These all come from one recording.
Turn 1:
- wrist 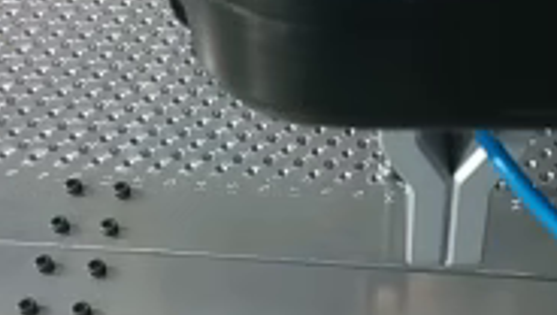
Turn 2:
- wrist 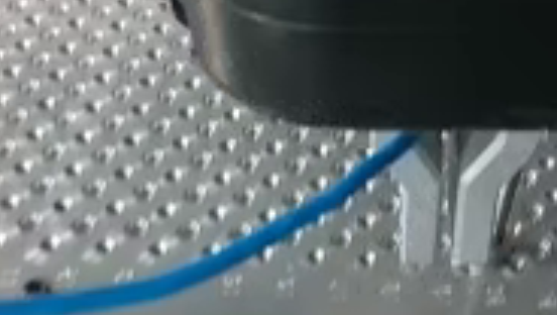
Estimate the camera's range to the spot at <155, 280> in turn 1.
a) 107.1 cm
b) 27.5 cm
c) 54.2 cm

c) 54.2 cm

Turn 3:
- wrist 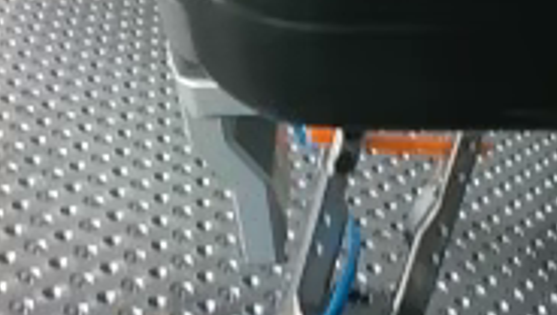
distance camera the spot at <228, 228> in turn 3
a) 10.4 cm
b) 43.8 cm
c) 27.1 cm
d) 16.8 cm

b) 43.8 cm

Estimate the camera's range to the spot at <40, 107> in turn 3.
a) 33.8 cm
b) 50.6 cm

b) 50.6 cm

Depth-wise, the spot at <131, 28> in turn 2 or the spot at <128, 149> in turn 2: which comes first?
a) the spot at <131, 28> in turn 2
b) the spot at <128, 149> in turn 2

b) the spot at <128, 149> in turn 2

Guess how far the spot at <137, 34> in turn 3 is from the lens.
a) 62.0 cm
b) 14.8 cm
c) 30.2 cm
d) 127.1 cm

a) 62.0 cm

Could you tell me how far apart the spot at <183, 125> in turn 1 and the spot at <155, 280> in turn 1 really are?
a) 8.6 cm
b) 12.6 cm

b) 12.6 cm

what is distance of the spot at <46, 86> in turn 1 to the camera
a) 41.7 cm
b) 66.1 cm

b) 66.1 cm

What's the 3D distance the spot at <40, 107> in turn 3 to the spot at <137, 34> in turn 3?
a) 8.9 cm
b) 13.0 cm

b) 13.0 cm

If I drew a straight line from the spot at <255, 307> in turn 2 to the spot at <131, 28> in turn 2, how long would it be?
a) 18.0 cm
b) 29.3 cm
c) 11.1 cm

a) 18.0 cm

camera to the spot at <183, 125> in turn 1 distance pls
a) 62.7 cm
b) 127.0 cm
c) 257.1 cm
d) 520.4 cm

a) 62.7 cm

